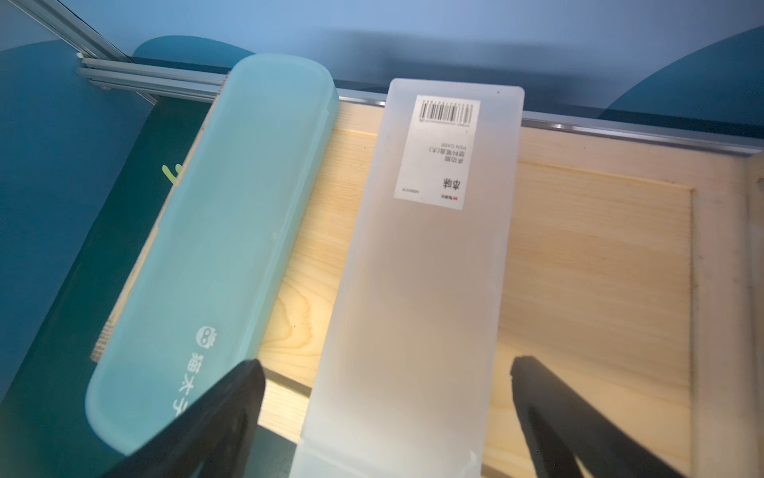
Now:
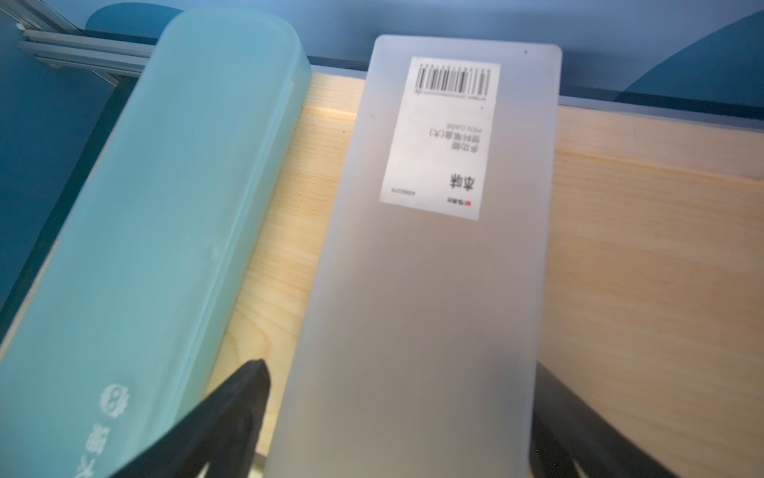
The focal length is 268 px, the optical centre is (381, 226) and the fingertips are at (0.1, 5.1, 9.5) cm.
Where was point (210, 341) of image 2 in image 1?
[270, 299]
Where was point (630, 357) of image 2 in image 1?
[576, 312]
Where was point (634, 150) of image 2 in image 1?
[585, 161]
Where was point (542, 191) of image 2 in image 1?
[507, 190]
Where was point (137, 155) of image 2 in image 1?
[212, 168]
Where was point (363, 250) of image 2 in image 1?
[381, 233]
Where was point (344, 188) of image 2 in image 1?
[367, 189]
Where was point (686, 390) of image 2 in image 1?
[615, 335]
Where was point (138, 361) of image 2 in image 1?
[221, 310]
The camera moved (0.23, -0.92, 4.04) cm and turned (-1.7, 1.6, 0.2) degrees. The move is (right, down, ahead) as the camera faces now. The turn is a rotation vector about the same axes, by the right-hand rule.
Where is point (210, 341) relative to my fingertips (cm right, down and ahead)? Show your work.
In image 1: (270, 299)
Lens distortion: small
With the camera's turn undone = (270, 299) rotated by (1.7, -1.6, -0.2) degrees = (262, 292)
Disparity in x = 262 − 210 = 52 px
Pixels from centre = 262 − 381 = -119 px
Depth = (focal length × move right − pixels from centre × move ahead) / disparity = (268 × 0.23 − (-119) × 4.04) / 52 = (61.64 − (-480.76)) / 52 = 542.4 / 52 = 10.4 cm
Right of the camera ≈ -6.7 cm
Down from the camera ≈ 4.2 cm
From the fingertips = (right, down, depth) − fingertips = (-6.7, 4.2, 10.4) − (0.1, 5.1, 9.5) = (-6.8, -0.9, 0.9) cm
Would closing now pinch that exact spot? no
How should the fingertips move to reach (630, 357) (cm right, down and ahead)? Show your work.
In image 1: (576, 312)
Lens distortion: small
With the camera's turn undone = (576, 312) rotated by (1.7, -1.6, -0.2) degrees = (563, 301)
Disparity in x = 563 − 630 = -67 px
Pixels from centre = 563 − 381 = 182 px
Depth = (focal length × move right − pixels from centre × move ahead) / disparity = (268 × 0.23 − 182 × 4.04) / (-67) = (61.64 − 735.28) / (-67) = -673.64 / (-67) = 10.1 cm
Right of the camera ≈ 9.4 cm
Down from the camera ≈ 4.6 cm
From the fingertips = (right, down, depth) − fingertips = (9.4, 4.6, 10.1) − (0.1, 5.1, 9.5) = (9.3, -0.5, 0.6) cm
Would closing now pinch that exact spot? no
